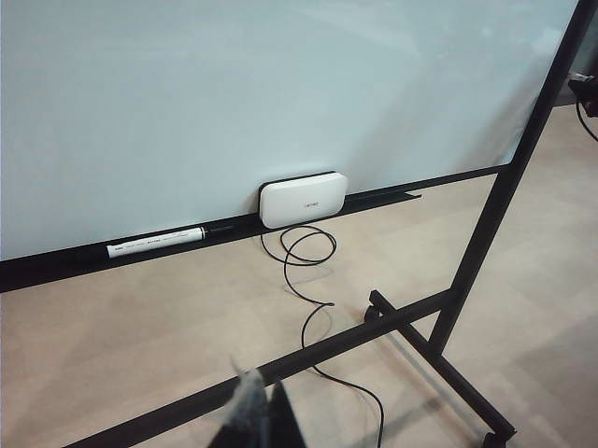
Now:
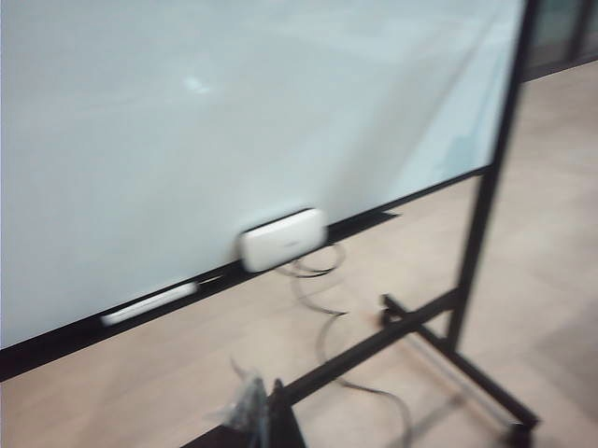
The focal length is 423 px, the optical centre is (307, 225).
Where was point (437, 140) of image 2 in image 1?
[467, 128]
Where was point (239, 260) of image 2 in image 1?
[256, 213]
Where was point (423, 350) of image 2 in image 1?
[404, 350]
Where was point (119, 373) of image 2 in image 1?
[91, 332]
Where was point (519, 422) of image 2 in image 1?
[491, 431]
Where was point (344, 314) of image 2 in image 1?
[329, 305]
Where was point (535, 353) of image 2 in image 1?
[515, 368]
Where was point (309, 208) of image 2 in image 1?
[333, 171]
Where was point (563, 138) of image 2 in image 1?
[561, 169]
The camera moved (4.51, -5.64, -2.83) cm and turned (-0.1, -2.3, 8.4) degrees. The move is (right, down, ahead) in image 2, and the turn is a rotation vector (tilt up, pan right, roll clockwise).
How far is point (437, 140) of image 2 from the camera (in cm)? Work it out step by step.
Same point in image 1: (467, 128)
Lens distortion: small
Corrected for the turn = (467, 128) rotated by (0.1, 2.3, -8.4) degrees = (470, 102)
Shift in y = 102 - 140 = -38 px
Pixels from centre = 102 - 225 = -123 px
Depth = (focal length × move down - pixels from centre × move ahead) / shift = (423 × (-5.64) - (-123) × (-2.83)) / (-38) = (-2385.72 - 348.09) / (-38) = -2733.81 / (-38) = 71.9 cm
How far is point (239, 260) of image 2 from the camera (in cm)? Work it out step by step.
Same point in image 1: (256, 213)
Lens distortion: small
Corrected for the turn = (256, 213) rotated by (0.1, 2.3, -8.4) degrees = (272, 219)
Shift in y = 219 - 260 = -41 px
Pixels from centre = 219 - 225 = -6 px
Depth = (focal length × move down - pixels from centre × move ahead) / shift = (423 × (-5.64) - (-6) × (-2.83)) / (-41) = (-2385.72 - 16.98) / (-41) = -2402.7 / (-41) = 58.6 cm
